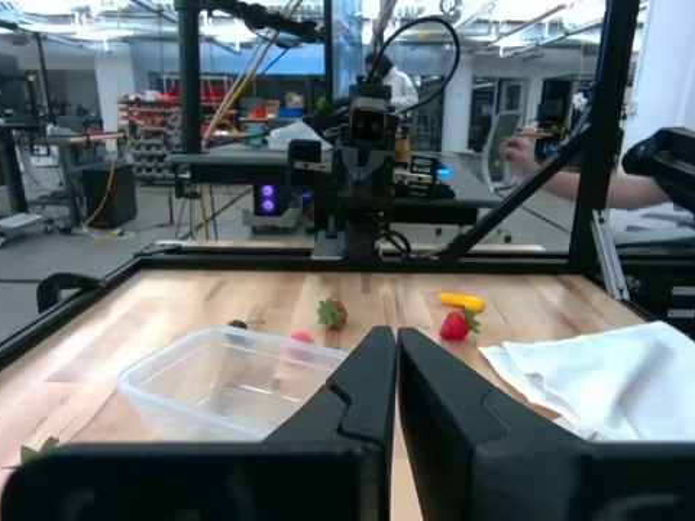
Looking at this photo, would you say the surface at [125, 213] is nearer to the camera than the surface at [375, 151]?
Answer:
no
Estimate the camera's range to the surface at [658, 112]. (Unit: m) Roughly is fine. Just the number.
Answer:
3.1
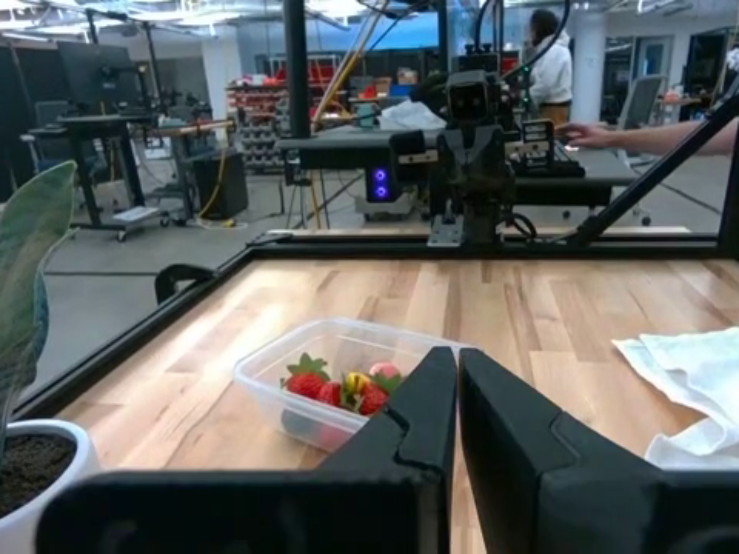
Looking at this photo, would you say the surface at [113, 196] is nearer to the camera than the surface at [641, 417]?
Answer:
no
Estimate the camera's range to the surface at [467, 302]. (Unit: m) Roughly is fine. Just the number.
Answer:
0.7
